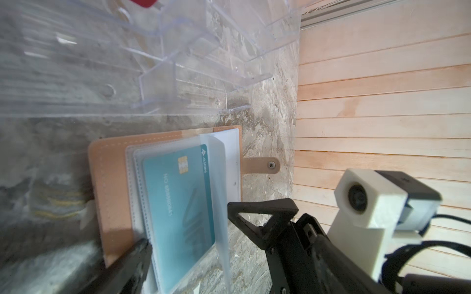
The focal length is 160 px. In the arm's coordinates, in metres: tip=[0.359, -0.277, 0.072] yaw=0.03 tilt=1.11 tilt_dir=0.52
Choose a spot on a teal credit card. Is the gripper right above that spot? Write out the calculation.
Teal credit card: pixel (178, 203)
Where the gripper would land: (180, 226)
Gap right in the image: about -0.003 m
Gap up in the image: about 0.016 m
Image right, in the arm's axes = (cos(yaw), sin(yaw)) = (cos(0.03), sin(0.03)) = (1.000, 0.030)
Image up, in the arm's axes = (-sin(yaw), cos(yaw)) = (-0.030, 1.000)
Move = gap right * image right + gap up * image up = -0.003 * (1.000, 0.030) + 0.016 * (-0.030, 1.000) = (-0.003, 0.016) m
New position = tip + move = (0.359, -0.277) + (-0.003, 0.016) = (0.356, -0.261) m
Length of the move = sqrt((-0.003)^2 + 0.016^2) = 0.016 m
Lined up (within 0.02 m)? 0.016 < 0.02, so yes
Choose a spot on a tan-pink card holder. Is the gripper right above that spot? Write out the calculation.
Tan-pink card holder: pixel (112, 178)
Where the gripper would land: (180, 226)
Gap right in the image: about -0.041 m
Gap up in the image: about 0.038 m
Image right, in the arm's axes = (cos(yaw), sin(yaw)) = (cos(0.03), sin(0.03)) = (1.000, 0.030)
Image up, in the arm's axes = (-sin(yaw), cos(yaw)) = (-0.030, 1.000)
Move = gap right * image right + gap up * image up = -0.041 * (1.000, 0.030) + 0.038 * (-0.030, 1.000) = (-0.042, 0.037) m
New position = tip + move = (0.359, -0.277) + (-0.042, 0.037) = (0.317, -0.240) m
Length of the move = sqrt((-0.042)^2 + 0.037^2) = 0.056 m
Lined up (within 0.02 m)? 0.056 >= 0.02, so no
